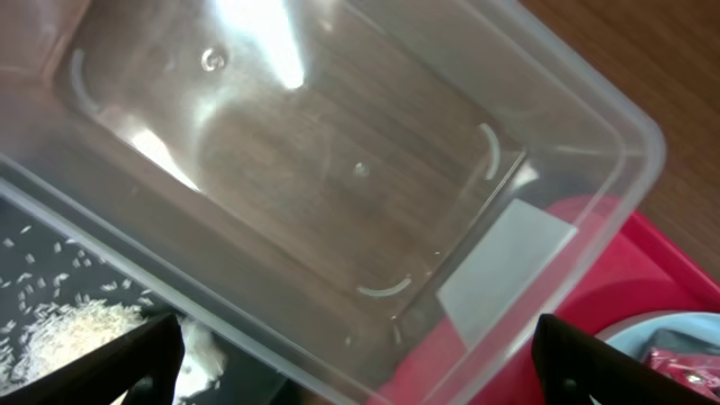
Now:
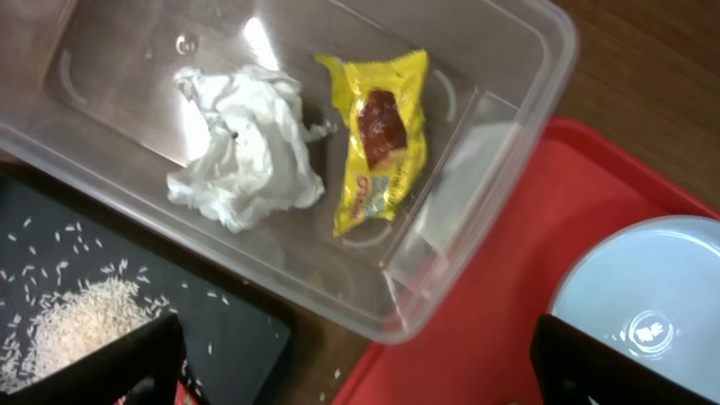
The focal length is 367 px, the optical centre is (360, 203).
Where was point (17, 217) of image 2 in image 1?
[16, 224]
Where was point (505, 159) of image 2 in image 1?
[557, 270]
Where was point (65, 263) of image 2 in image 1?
[65, 275]
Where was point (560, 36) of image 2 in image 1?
[645, 152]
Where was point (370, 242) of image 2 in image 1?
[386, 292]
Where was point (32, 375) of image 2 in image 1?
[24, 379]
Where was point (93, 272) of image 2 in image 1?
[94, 288]
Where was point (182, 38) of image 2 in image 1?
[210, 52]
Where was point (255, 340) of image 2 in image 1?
[257, 373]
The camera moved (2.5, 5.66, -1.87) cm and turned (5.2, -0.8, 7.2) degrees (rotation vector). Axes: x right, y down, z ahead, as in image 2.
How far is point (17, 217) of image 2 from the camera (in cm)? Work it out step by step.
Same point in image 1: (16, 224)
Lens distortion: small
Corrected for the turn = (16, 224) rotated by (-5.2, 0.8, -7.2) degrees = (28, 300)
Shift in y = 300 - 217 = 83 px
Pixels from centre = 300 - 203 = 97 px
Depth = (focal length · move down - pixels from centre · move ahead) / shift = (367 · 5.66 - 97 · (-1.87)) / 83 = (2077.22 - (-181.39)) / 83 = 2258.61 / 83 = 27.2 cm
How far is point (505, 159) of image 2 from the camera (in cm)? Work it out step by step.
Same point in image 1: (557, 270)
Lens distortion: small
Corrected for the turn = (557, 270) rotated by (-5.2, 0.8, -7.2) degrees = (576, 279)
Shift in y = 279 - 159 = 120 px
Pixels from centre = 279 - 203 = 76 px
Depth = (focal length · move down - pixels from centre · move ahead) / shift = (367 · 5.66 - 76 · (-1.87)) / 120 = (2077.22 - (-142.12)) / 120 = 2219.34 / 120 = 18.5 cm
